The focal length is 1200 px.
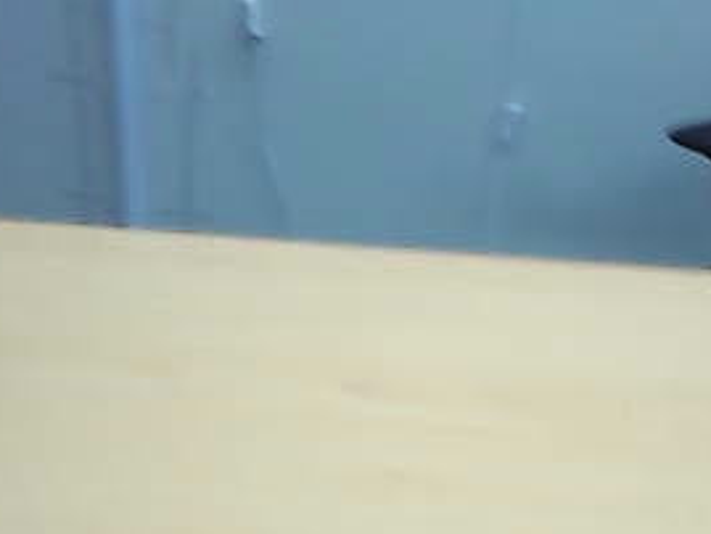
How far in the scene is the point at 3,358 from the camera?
1.991ft

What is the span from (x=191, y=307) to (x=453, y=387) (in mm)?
166

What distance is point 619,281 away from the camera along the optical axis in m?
0.725

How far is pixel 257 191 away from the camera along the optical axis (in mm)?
2098

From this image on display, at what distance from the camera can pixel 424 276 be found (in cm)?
72.7

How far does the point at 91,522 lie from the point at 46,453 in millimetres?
62

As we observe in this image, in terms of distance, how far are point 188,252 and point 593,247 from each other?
55.71 inches

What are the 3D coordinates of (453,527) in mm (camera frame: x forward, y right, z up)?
(468, 39, -103)

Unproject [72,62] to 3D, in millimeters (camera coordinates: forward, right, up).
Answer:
(2058, -462, 333)

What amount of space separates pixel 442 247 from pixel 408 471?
1592mm

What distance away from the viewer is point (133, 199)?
212.7 cm

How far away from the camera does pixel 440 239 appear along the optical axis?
82.19 inches

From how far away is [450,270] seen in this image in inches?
28.84

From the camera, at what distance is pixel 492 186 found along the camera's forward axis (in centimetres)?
205.0

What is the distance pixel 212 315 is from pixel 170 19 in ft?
4.719

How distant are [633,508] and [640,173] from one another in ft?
5.257

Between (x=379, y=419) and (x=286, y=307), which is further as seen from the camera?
(x=286, y=307)

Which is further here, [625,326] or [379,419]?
[625,326]

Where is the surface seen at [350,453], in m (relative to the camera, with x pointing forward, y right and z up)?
(0.524, -0.003, -0.082)

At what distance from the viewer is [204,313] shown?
66.3 cm
